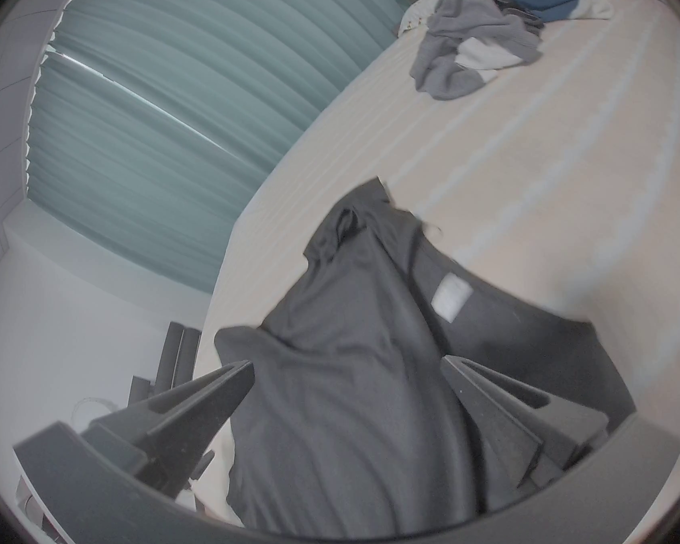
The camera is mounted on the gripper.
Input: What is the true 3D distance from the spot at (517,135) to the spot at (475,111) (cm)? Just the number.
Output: 8.3
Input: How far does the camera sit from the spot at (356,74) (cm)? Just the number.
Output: 97.9
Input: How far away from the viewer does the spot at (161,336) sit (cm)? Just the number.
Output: 164.1
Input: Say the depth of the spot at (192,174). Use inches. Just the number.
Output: 48.8
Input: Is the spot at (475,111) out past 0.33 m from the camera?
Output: No.
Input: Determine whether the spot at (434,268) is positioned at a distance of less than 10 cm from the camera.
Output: No.
